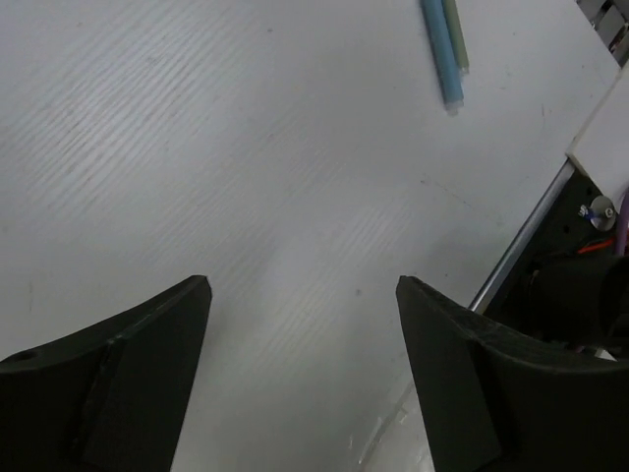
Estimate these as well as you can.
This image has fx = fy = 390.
Point 101,192 lies at roughly 20 cm from the camera.
The front-to-back separation from point 428,373 back to point 480,276 is 16 cm.
The scene depth at point 589,235 is 30 cm.
Measured from the camera, point 395,403 is 25 cm away.
